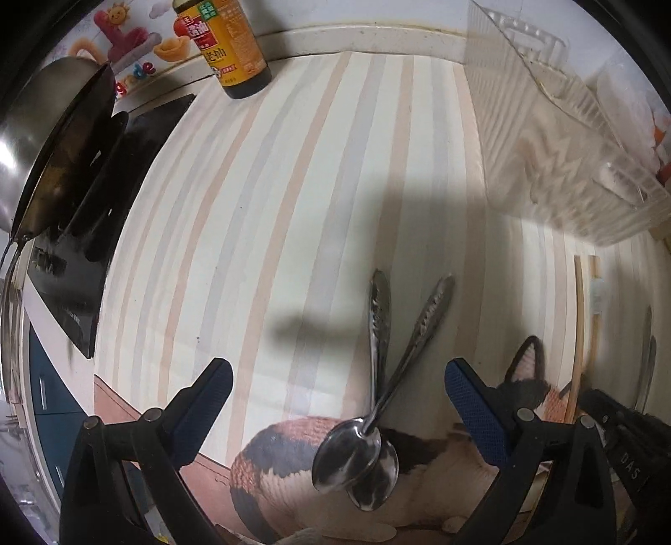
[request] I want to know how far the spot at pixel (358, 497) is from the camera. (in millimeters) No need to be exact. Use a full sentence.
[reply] From the viewpoint of this photo, the spot at pixel (358, 497) is 129 mm away.
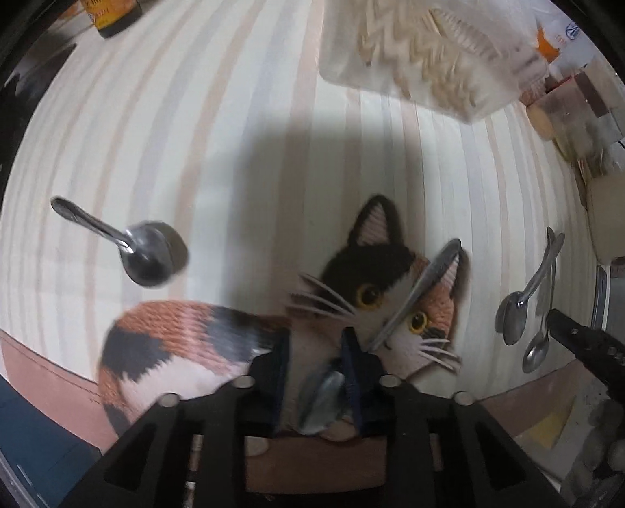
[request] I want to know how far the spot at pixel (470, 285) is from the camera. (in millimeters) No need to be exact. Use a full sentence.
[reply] From the viewpoint of this photo, the spot at pixel (470, 285) is 170 mm away.
